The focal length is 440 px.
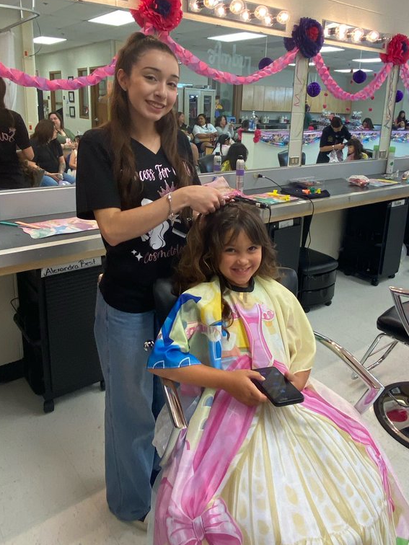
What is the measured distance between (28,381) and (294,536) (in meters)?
1.82

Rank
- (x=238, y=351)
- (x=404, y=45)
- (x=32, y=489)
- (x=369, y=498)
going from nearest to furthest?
(x=369, y=498), (x=238, y=351), (x=32, y=489), (x=404, y=45)

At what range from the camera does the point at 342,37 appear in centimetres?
332

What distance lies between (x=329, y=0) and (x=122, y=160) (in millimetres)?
2984

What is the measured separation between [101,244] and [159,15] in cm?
131

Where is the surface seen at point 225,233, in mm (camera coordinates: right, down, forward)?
(61, -115, 1244)

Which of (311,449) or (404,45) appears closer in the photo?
(311,449)

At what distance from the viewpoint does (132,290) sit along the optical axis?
1277 millimetres

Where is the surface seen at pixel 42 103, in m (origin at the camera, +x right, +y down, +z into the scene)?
(-0.82, -0.87, 2.16)

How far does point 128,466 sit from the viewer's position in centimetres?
153

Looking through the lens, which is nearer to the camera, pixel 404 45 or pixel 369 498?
pixel 369 498

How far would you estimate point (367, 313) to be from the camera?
10.6 ft

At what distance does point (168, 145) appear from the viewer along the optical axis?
1.25 metres

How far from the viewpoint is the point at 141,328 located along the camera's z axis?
134cm

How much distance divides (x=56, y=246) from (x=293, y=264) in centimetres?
171

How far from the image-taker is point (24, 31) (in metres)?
2.02

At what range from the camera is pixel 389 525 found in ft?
3.65

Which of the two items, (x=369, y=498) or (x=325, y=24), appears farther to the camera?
(x=325, y=24)

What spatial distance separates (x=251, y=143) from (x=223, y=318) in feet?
7.80

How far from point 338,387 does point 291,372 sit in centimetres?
122

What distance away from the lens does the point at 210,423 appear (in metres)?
1.17

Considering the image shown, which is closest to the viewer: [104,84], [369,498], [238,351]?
[369,498]

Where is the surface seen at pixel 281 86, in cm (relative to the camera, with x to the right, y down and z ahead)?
(59, -143, 319)
